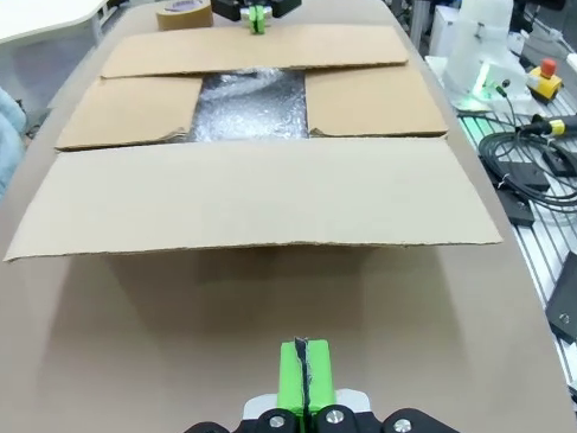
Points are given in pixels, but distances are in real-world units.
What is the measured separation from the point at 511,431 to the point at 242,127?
334mm

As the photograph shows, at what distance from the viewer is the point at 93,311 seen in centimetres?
34.7

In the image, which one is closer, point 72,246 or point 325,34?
point 72,246

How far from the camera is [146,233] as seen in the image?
265 mm

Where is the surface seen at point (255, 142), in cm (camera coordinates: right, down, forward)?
(-2.7, -6.0, 34.3)

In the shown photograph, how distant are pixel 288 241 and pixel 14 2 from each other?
152.9 cm

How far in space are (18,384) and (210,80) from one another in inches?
13.40

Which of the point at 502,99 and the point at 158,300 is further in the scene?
the point at 502,99

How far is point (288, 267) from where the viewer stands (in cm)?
38.2

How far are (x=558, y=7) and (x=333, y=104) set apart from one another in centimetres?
286.9

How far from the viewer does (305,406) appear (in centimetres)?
11.3

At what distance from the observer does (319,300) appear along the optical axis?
1.177 feet

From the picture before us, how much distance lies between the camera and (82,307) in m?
0.350

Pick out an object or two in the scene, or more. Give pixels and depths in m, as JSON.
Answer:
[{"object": "brown tape roll", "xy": [184, 12], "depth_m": 0.702}]

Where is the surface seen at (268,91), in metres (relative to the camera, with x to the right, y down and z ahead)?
(-0.019, -0.120, 0.400)

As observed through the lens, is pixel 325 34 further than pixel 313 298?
Yes

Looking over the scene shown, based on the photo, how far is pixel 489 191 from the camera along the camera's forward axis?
45.5 centimetres

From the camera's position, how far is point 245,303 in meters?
0.357
